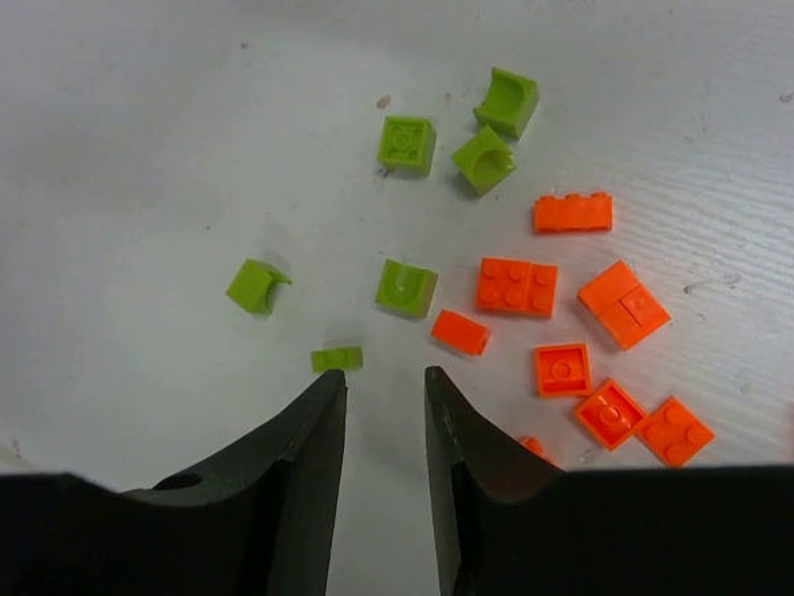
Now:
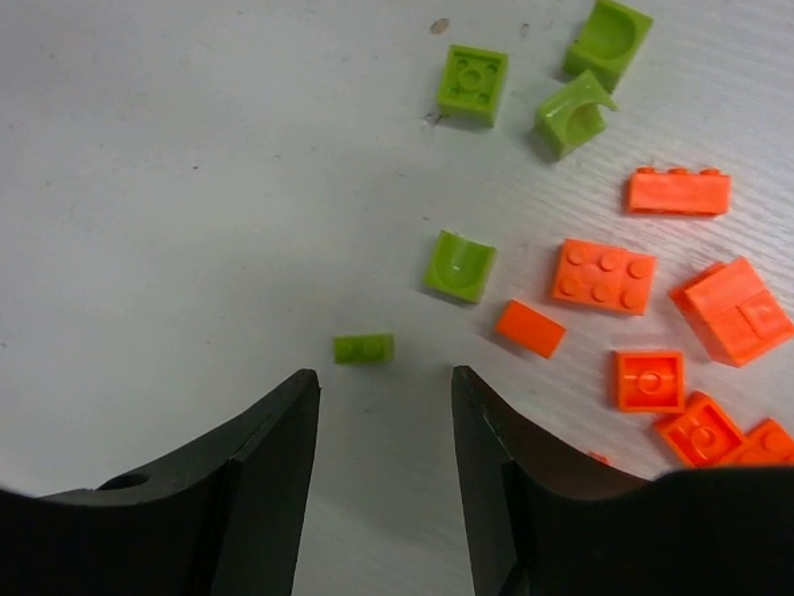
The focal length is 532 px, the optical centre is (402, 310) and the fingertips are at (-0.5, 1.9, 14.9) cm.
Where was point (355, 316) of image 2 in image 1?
[329, 333]
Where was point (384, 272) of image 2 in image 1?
[351, 297]
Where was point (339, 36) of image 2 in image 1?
[309, 118]
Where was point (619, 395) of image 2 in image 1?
[538, 384]
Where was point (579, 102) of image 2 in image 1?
[480, 151]
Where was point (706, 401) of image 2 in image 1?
[609, 382]
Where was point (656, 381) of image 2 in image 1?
[567, 369]
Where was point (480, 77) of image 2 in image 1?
[409, 138]
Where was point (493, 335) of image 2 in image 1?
[435, 340]
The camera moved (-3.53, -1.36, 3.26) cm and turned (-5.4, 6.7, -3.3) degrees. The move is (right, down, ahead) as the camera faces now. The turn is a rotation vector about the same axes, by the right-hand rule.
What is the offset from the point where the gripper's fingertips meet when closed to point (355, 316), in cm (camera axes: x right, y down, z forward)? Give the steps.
In image 1: (329, 333)
Lens distortion: small
With the camera's turn undone = (329, 333) rotated by (5.4, -6.7, 3.3) degrees = (264, 277)
Parallax in x = 264 − 355 = -91 px
Pixels from centre = 264 − 402 = -138 px
Depth = (focal length × move right − pixels from centre × move ahead) ÷ parallax = (532 × (-3.53) − (-138) × 3.26) ÷ (-91) = (-1877.96 − (-449.88)) ÷ (-91) = -1428.08 ÷ (-91) = 15.7 cm
Right of the camera = (x − centre x) × depth ÷ focal length = (355 − 402) × 15.7 ÷ 532 = -1.4 cm
Down from the camera = (y − centre y) × depth ÷ focal length = (316 − 310) × 15.7 ÷ 532 = 0.2 cm
Offset = (right, down, depth) − fingertips = (-1.4, 0.2, 15.7) − (-0.5, 1.9, 14.9) = (-0.9, -1.7, 0.8) cm
Is that point where the fingertips would close? no
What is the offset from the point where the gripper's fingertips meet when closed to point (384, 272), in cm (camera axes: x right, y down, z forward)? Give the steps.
In image 1: (351, 297)
Lens distortion: small
With the camera's turn undone = (351, 297) rotated by (5.4, -6.7, 3.3) degrees = (289, 241)
Parallax in x = 289 − 384 = -95 px
Pixels from centre = 289 − 402 = -113 px
Depth = (focal length × move right − pixels from centre × move ahead) ÷ parallax = (532 × (-3.53) − (-113) × 3.26) ÷ (-95) = (-1877.96 − (-368.38)) ÷ (-95) = -1509.58 ÷ (-95) = 15.9 cm
Right of the camera = (x − centre x) × depth ÷ focal length = (384 − 402) × 15.9 ÷ 532 = -0.5 cm
Down from the camera = (y − centre y) × depth ÷ focal length = (272 − 310) × 15.9 ÷ 532 = -1.1 cm
Offset = (right, down, depth) − fingertips = (-0.5, -1.1, 15.9) − (-0.5, 1.9, 14.9) = (0.0, -3.0, 1.0) cm
Is that point where the fingertips would close? no
